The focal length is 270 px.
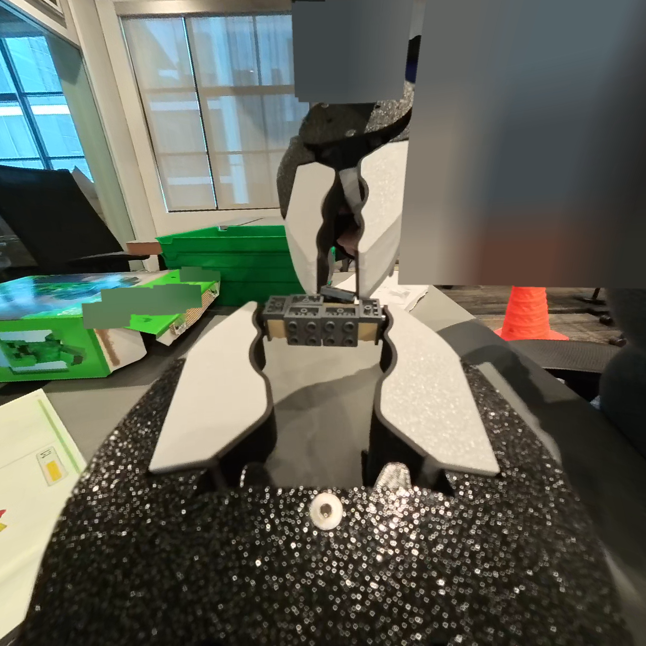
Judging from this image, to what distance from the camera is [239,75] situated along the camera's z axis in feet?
10.688

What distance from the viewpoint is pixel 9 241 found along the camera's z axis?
249.4 centimetres

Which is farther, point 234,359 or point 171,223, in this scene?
point 171,223

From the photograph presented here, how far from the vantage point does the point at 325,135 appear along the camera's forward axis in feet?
0.546

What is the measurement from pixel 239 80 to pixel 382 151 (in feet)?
14.270

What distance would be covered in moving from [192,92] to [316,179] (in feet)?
14.745

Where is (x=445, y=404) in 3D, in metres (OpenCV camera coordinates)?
(0.034, 0.023, 0.075)

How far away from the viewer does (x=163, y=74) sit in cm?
325.8

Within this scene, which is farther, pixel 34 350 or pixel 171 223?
pixel 171 223

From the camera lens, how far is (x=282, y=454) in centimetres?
21.3

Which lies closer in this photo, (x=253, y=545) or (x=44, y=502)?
(x=253, y=545)

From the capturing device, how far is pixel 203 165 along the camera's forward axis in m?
3.645

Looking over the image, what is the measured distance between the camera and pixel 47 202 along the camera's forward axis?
1011 millimetres

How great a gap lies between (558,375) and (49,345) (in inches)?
25.38

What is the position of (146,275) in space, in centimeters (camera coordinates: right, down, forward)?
(-29.1, -7.9, 44.8)

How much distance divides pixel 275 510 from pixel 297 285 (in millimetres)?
438

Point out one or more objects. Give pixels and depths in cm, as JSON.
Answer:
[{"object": "green lego box", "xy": [62, 325], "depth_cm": 28.1}, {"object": "orange cone", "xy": [528, 315], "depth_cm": 146.5}]

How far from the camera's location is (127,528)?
0.051 metres
